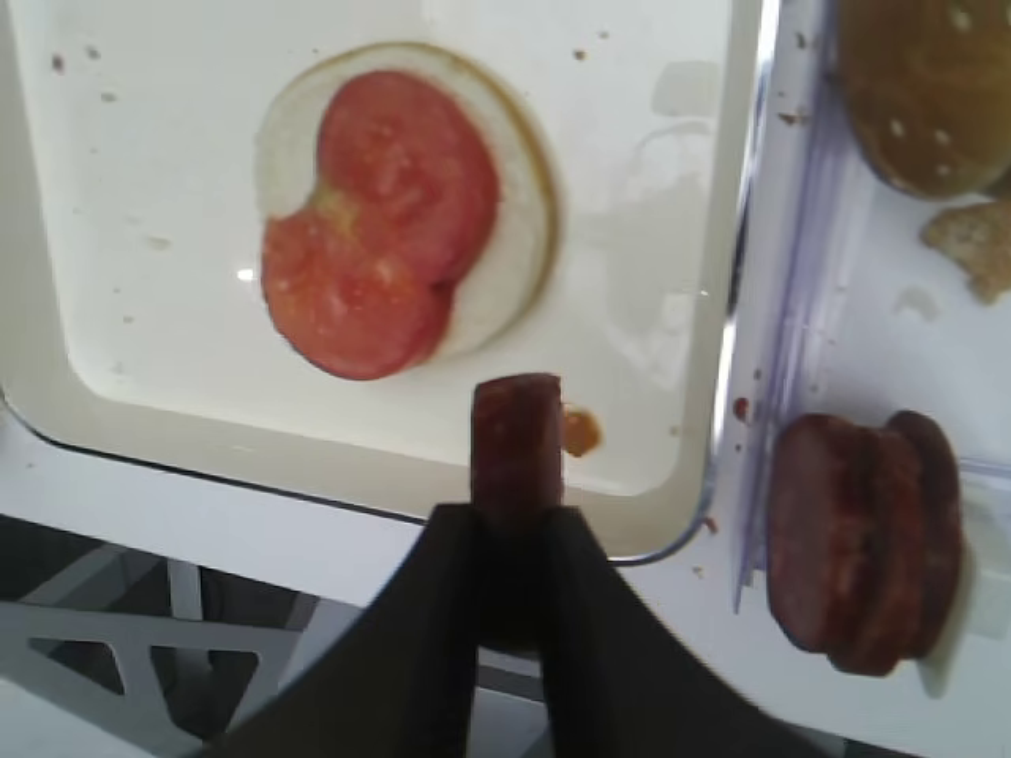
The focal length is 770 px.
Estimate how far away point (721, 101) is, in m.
0.205
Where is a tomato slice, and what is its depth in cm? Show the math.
Location: (402, 149)
Opposite edges: (349, 81), (471, 264)
Size in pixels = sqrt((471 - 349)^2 + (264 - 81)^2) = 220 px
True size ≈ 5.9 cm
Distance from the camera = focal length * true size / size in pixels = 770 * 5.9 / 220 = 20.6 cm
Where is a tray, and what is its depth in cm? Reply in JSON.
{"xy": [142, 354], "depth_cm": 28.7}
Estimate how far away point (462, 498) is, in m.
0.254
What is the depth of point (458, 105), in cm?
20.8
